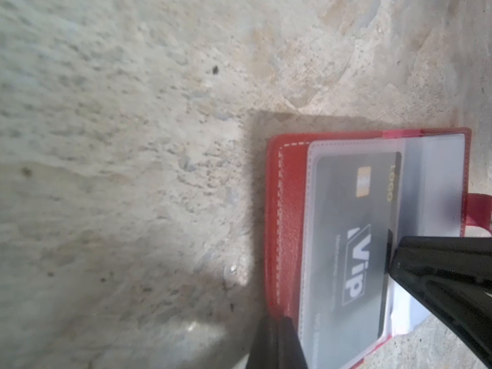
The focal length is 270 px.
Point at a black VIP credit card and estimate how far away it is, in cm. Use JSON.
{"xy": [353, 182], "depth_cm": 10.4}
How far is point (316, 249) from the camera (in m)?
0.098
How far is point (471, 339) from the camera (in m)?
0.115
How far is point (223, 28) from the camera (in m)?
0.075
